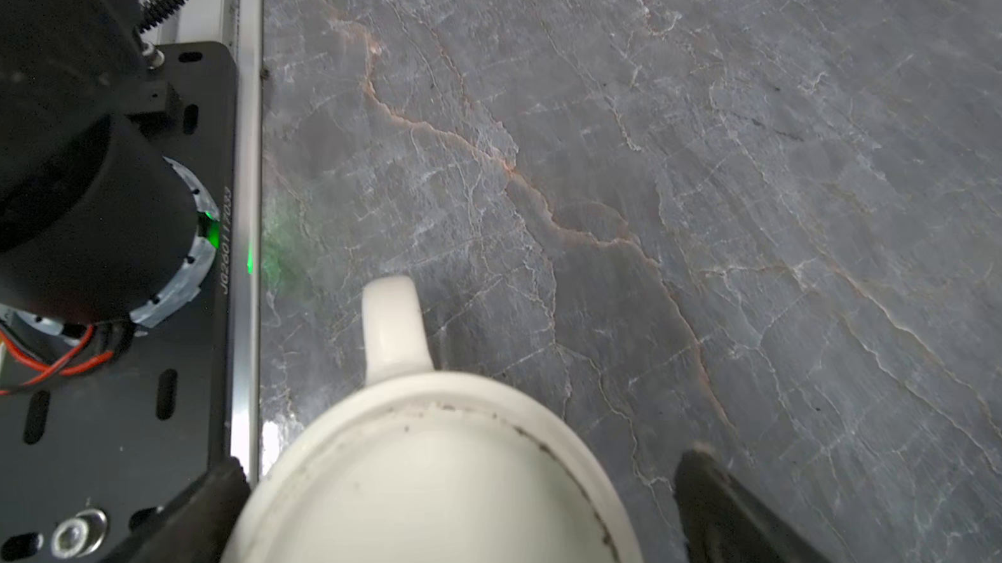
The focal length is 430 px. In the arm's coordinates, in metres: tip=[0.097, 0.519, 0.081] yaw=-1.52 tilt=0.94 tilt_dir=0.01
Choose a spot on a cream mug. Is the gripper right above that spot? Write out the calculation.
Cream mug: at (429, 530)
Spot straight below the gripper: (456, 483)
Gap right in the image ≈ -0.005 m
Gap up in the image ≈ -0.007 m
Image right, in the arm's axes = (cos(yaw), sin(yaw)) = (cos(-1.52), sin(-1.52)) = (0.051, -0.999)
Image up, in the arm's axes = (-sin(yaw), cos(yaw)) = (0.999, 0.051)
Move = gap right * image right + gap up * image up = -0.005 * (0.051, -0.999) + (-0.007) * (0.999, 0.051) = (-0.007, 0.005) m
New position = tip + move = (0.097, 0.519) + (-0.007, 0.005) = (0.090, 0.524) m
Length of the move = sqrt((-0.007)^2 + 0.005^2) = 0.009 m
Lined up (within 0.02 m)? 0.009 < 0.02, so yes
